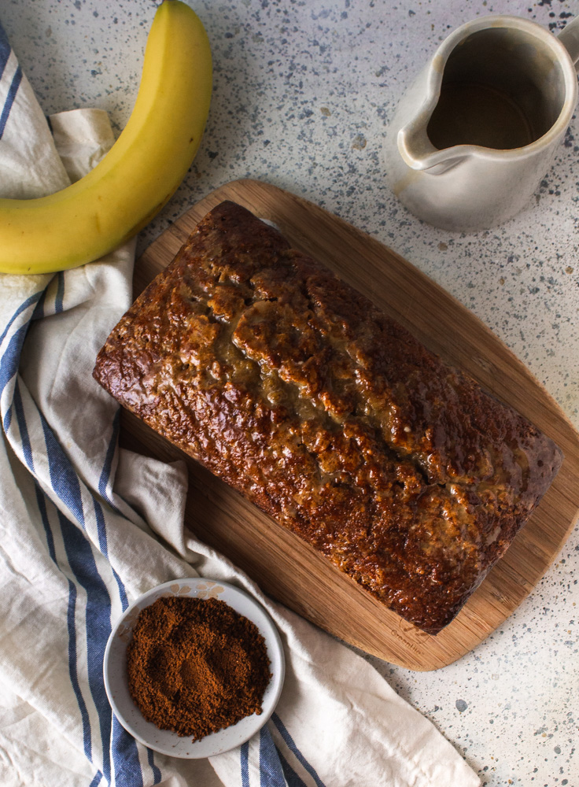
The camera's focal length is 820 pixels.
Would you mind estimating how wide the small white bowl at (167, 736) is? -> 92 mm
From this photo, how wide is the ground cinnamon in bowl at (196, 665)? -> 73 mm
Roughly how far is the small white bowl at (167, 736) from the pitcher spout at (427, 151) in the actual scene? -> 318 mm
